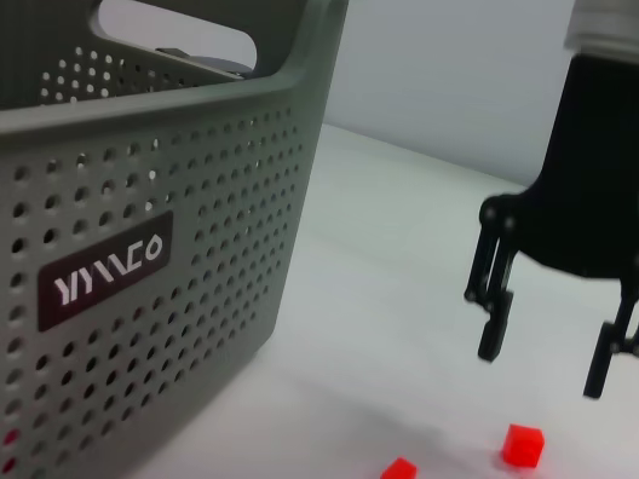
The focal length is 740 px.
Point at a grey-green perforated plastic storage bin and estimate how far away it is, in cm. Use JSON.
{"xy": [154, 177], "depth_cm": 24.0}
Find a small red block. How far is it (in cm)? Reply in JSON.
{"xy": [523, 448], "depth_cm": 35.0}
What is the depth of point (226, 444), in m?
0.322
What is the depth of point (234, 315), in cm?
33.4
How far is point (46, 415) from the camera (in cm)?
22.9
